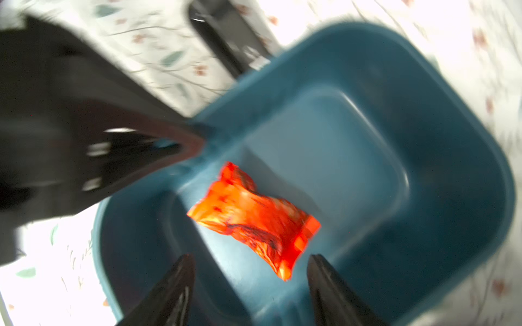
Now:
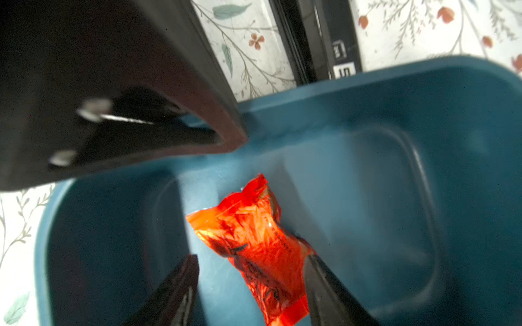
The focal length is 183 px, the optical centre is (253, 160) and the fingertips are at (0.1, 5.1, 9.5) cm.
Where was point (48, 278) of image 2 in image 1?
[108, 278]
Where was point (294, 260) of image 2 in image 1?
[272, 213]
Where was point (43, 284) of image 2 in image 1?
[105, 285]
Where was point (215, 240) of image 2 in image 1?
[213, 221]
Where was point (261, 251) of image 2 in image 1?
[247, 215]
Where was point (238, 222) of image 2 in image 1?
[223, 202]
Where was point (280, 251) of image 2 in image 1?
[260, 209]
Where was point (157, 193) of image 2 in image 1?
[166, 210]
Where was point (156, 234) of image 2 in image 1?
[175, 241]
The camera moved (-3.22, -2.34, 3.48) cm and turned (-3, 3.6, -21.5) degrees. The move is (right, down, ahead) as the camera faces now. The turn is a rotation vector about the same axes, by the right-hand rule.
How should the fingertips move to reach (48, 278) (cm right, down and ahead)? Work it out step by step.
Match in image 1: (108, 278)
Lens distortion: small
Without the rotation = (108, 278) rotated by (3, -3.6, 21.5) degrees = (59, 207)
Shift in y = 207 − 278 = -71 px
Pixels from centre = 207 − 160 = 47 px
Depth = (focal length × move down − pixels from centre × move ahead) ÷ shift = (183 × (-2.34) − 47 × 3.48) ÷ (-71) = (-428.22 − 163.56) ÷ (-71) = -591.78 ÷ (-71) = 8.3 cm
Right of the camera ≈ -9.4 cm
Down from the camera ≈ 5.1 cm
Offset = (right, down, depth) − fingertips = (-9.4, 5.1, 8.3) − (0.1, 5.1, 9.5) = (-9.5, 0.0, -1.2) cm
Between the fingers? no
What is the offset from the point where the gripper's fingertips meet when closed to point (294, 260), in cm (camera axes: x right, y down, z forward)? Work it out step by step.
Match in image 1: (272, 213)
Lens distortion: small
Without the rotation = (272, 213) rotated by (3, -3.6, 21.5) degrees = (242, 204)
Shift in y = 204 − 260 = -56 px
Pixels from centre = 204 − 160 = 44 px
Depth = (focal length × move down − pixels from centre × move ahead) ÷ shift = (183 × (-2.34) − 44 × 3.48) ÷ (-56) = (-428.22 − 153.12) ÷ (-56) = -581.34 ÷ (-56) = 10.4 cm
Right of the camera ≈ 2.3 cm
Down from the camera ≈ 5.3 cm
Offset = (right, down, depth) − fingertips = (2.3, 5.3, 10.4) − (0.1, 5.1, 9.5) = (2.2, 0.2, 0.9) cm
Between the fingers? maybe
